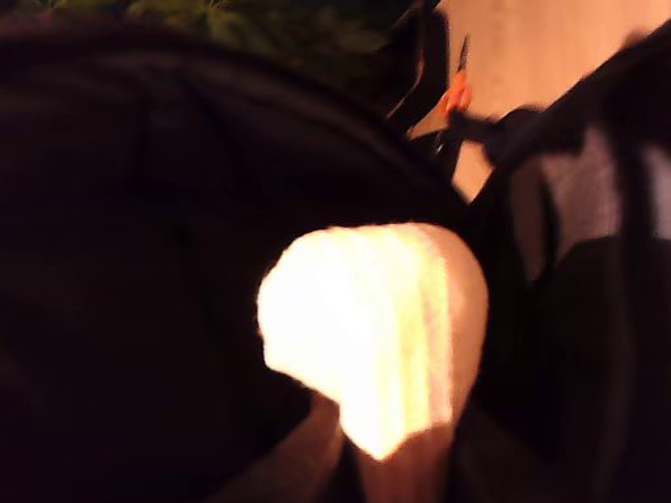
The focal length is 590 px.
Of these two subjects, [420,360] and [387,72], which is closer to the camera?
[420,360]

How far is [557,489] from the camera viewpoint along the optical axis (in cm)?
8.1

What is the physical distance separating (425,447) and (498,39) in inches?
24.73

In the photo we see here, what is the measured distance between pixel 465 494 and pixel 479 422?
1.4cm

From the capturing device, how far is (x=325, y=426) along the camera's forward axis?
10.5 cm

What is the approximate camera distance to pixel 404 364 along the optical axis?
0.11 m

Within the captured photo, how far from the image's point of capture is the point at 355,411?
10.7 cm

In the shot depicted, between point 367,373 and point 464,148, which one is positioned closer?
point 367,373

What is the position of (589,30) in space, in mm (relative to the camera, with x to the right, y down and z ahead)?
(227, -197, 523)

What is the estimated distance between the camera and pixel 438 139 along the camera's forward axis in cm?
69.1

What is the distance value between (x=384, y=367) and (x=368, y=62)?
665 mm

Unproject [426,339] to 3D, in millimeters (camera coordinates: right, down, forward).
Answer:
(16, 16, 106)

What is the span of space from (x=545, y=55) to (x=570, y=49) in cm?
3.2

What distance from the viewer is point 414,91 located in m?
0.71

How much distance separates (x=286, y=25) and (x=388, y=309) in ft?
2.12

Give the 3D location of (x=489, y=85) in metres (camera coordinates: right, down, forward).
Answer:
(0.168, -0.181, 0.642)

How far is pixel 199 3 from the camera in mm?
652

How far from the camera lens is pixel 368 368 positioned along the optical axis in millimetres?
106

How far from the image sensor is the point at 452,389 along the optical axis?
0.355 ft

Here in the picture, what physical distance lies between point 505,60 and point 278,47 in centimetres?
25.4
